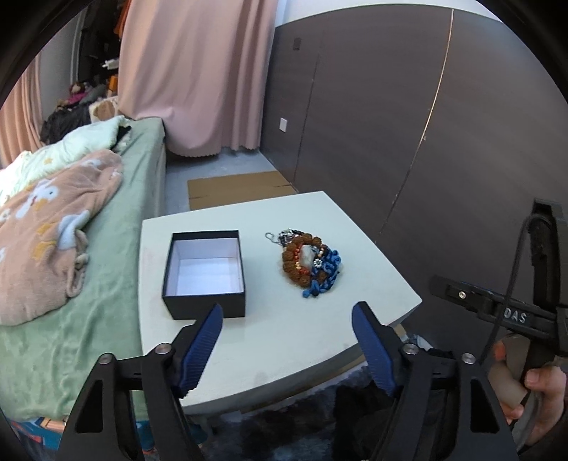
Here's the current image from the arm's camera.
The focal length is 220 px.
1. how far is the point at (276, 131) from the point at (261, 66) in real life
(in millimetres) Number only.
558
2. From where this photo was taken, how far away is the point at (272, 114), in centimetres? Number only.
145.2
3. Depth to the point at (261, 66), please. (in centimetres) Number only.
120.1
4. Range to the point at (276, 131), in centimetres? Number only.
146.3
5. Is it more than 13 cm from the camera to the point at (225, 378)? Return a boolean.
True
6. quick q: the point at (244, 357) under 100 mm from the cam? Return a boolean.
False
